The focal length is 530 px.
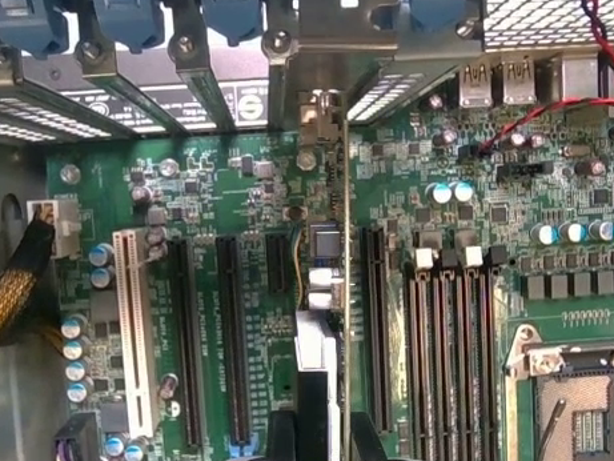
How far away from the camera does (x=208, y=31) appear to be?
112mm

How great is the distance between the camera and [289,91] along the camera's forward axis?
14.7cm

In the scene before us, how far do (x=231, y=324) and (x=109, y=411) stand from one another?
0.212ft

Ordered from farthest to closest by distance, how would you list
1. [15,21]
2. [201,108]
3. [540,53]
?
[540,53] > [201,108] > [15,21]

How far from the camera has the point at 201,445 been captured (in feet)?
0.749

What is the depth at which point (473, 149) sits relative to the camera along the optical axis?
0.221 metres

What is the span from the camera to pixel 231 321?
0.737 feet

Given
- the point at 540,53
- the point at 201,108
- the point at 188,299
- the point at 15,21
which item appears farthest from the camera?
the point at 188,299

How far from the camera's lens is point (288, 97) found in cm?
15.5

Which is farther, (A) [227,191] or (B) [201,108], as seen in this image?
(A) [227,191]

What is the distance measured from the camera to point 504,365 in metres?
0.236

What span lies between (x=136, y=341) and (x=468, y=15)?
17.1 cm

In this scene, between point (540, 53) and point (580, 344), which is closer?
point (540, 53)

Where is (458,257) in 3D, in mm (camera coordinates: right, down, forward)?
(62, 11, 218)

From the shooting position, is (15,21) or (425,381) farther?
(425,381)

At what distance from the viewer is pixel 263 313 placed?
22.7 cm

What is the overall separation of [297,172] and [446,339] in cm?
9.8

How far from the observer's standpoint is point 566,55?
0.201m

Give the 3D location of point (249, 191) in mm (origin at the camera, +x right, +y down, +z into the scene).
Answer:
(-25, -17, 224)

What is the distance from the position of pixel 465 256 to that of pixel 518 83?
2.86 inches

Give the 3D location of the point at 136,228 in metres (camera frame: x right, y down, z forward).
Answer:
(-0.071, -0.001, 0.216)

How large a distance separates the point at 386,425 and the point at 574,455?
0.289ft

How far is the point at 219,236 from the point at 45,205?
69 millimetres
